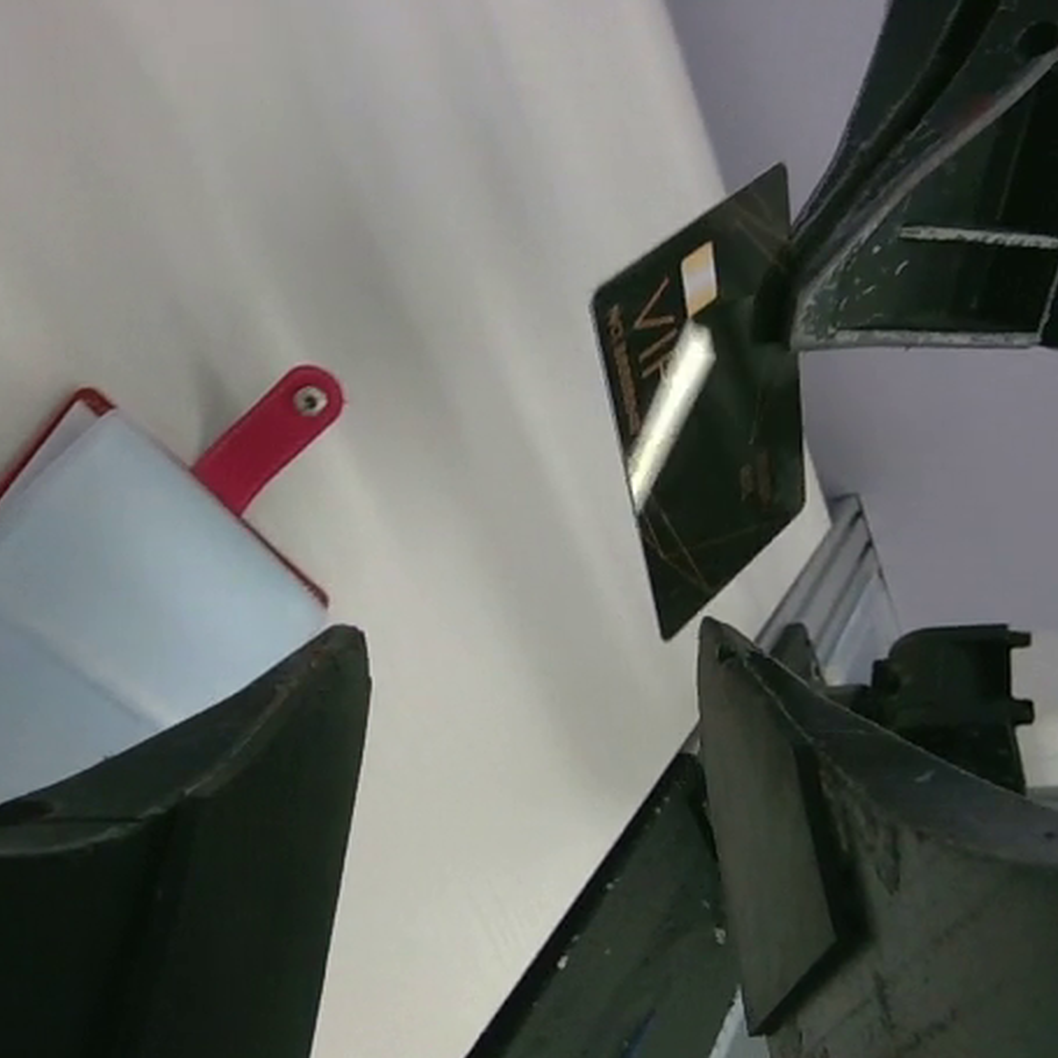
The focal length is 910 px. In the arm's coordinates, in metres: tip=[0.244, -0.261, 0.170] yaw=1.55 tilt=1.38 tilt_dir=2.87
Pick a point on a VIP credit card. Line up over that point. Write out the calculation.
VIP credit card: at (731, 482)
Where the gripper would land: (92, 734)
Error right in the image ~ 0.043 m
Error up in the image ~ 0.041 m
Image right, in the arm's axes = (cos(yaw), sin(yaw)) = (cos(1.55), sin(1.55)) = (0.021, 1.000)
Image up, in the arm's axes = (-sin(yaw), cos(yaw)) = (-1.000, 0.021)
Move = error right * image right + error up * image up = 0.043 * (0.021, 1.000) + 0.041 * (-1.000, 0.021) = (-0.040, 0.044) m
Goal = tip + move = (0.244, -0.261) + (-0.040, 0.044) = (0.204, -0.217) m
Length of the move = sqrt((-0.040)**2 + 0.044**2) = 0.059 m
Lined up before the move (within 0.02 m)? 0.059 >= 0.02, so no
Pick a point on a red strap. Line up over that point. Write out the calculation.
Red strap: at (303, 405)
Where the gripper would land: (92, 734)
Error right in the image ~ 0.038 m
Error up in the image ~ 0.108 m
Image right, in the arm's axes = (cos(yaw), sin(yaw)) = (cos(1.55), sin(1.55)) = (0.021, 1.000)
Image up, in the arm's axes = (-sin(yaw), cos(yaw)) = (-1.000, 0.021)
Move = error right * image right + error up * image up = 0.038 * (0.021, 1.000) + 0.108 * (-1.000, 0.021) = (-0.107, 0.040) m
Goal = tip + move = (0.244, -0.261) + (-0.107, 0.040) = (0.137, -0.221) m
Length of the move = sqrt((-0.107)**2 + 0.040**2) = 0.114 m
Lined up before the move (within 0.02 m)? 0.114 >= 0.02, so no
